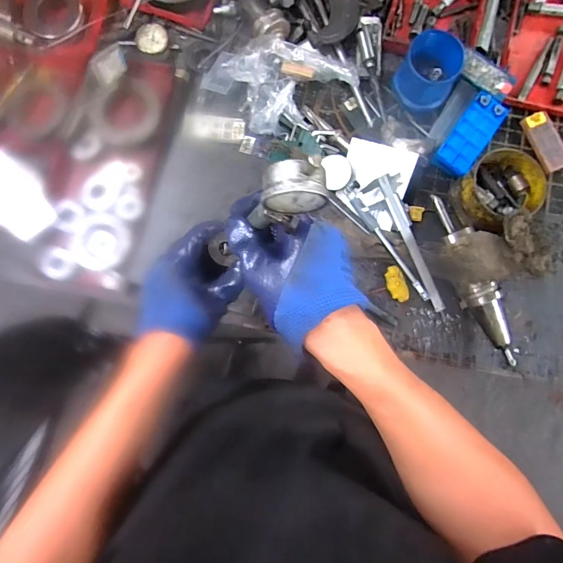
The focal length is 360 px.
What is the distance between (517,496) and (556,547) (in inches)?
1.34

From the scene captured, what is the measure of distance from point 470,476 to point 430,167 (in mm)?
458

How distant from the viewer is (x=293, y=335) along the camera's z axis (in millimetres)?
268

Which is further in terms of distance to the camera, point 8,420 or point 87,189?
point 87,189

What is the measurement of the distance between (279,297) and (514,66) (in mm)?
626

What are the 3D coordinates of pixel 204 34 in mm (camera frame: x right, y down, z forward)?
(-132, -423, 617)

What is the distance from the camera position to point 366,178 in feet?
1.835

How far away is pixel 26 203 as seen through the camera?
590 millimetres

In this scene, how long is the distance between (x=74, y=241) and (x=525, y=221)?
66.8 cm

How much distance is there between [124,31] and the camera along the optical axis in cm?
58.9

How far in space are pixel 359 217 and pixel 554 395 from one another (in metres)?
1.129

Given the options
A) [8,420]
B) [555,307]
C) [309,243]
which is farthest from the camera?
[555,307]

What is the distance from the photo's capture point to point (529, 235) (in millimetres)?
505

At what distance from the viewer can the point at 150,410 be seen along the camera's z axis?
1.158 ft

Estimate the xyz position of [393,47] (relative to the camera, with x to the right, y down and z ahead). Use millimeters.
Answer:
(189, -394, 606)

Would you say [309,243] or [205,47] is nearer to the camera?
[309,243]

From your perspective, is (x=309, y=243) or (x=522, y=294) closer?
(x=309, y=243)

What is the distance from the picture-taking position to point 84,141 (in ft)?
1.903

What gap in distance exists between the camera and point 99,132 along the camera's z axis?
22.69 inches

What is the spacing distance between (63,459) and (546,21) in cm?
92.1

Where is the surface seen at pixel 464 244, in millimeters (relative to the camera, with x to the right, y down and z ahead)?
(256, -51, 504)

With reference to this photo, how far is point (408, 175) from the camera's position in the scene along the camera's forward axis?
54.3cm

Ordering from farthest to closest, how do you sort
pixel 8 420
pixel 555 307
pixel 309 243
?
1. pixel 555 307
2. pixel 8 420
3. pixel 309 243
